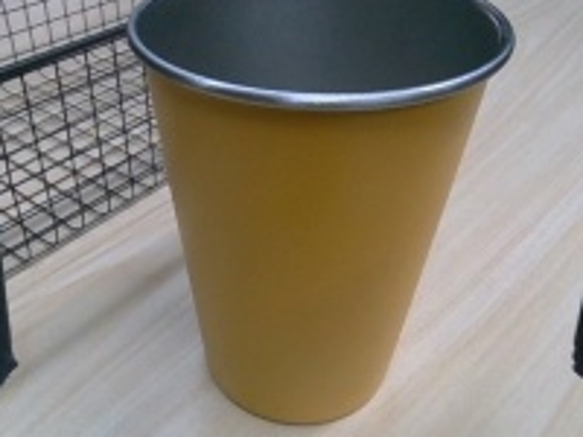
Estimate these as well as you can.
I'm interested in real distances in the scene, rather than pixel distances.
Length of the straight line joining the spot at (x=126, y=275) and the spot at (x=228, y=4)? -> about 4.5 inches
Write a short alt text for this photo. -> A mustard-yellow cup with a silver rim stands on a pale wood-grain surface beside black wire mesh.
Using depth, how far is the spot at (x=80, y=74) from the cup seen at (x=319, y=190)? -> about 11.8 inches
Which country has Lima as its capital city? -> Peru
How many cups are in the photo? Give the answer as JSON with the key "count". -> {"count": 1}
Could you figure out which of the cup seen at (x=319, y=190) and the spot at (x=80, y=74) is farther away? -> the spot at (x=80, y=74)
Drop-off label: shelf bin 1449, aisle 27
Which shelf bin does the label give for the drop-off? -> Shelf bin 1449
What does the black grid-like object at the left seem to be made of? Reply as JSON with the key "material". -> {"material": "metal wire"}
